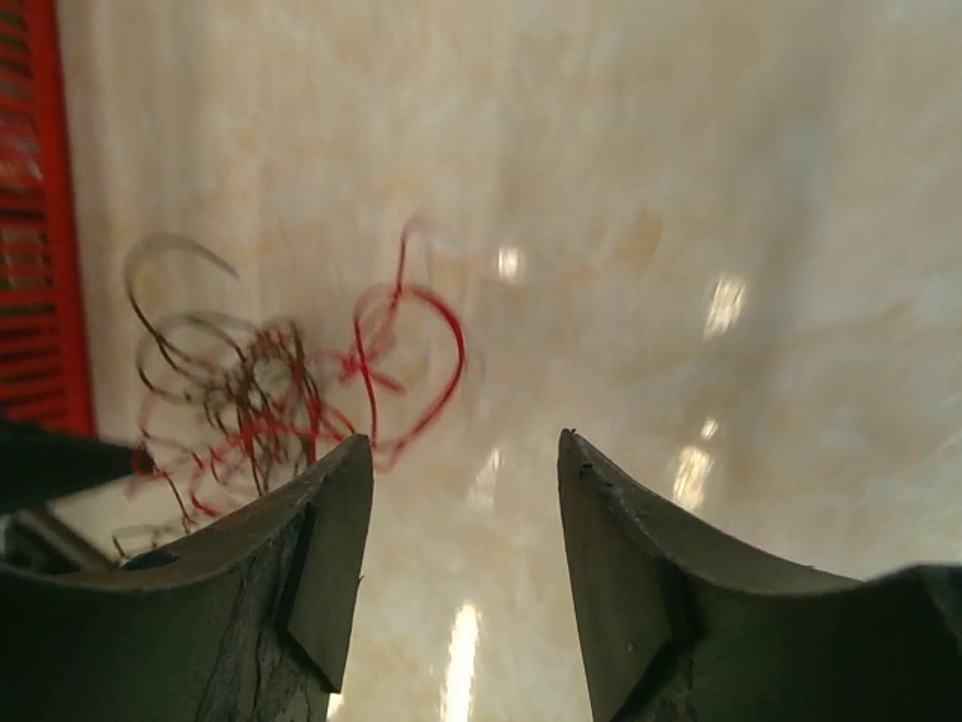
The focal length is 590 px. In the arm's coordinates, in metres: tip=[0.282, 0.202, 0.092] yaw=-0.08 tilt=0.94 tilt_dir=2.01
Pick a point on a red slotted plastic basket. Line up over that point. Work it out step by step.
Red slotted plastic basket: pixel (45, 369)
Going straight down, the gripper lands at: (590, 405)
Error right in the image: about -0.373 m
Error up in the image: about -0.009 m (as if seen from straight overhead; perspective puts the point's pixel above the landing spot)
Image right, in the arm's axes = (cos(yaw), sin(yaw)) = (cos(-0.08), sin(-0.08)) = (0.997, -0.080)
Image up, in the arm's axes = (-sin(yaw), cos(yaw)) = (0.080, 0.997)
Move = error right * image right + error up * image up = -0.373 * (0.997, -0.080) + (-0.009) * (0.080, 0.997) = (-0.373, 0.021) m
Target = tip + move = (0.282, 0.202) + (-0.373, 0.021) = (-0.091, 0.223) m
Length of the move = sqrt((-0.373)^2 + 0.021^2) = 0.374 m
Already lined up (within 0.02 m)? 0.374 >= 0.02, so no
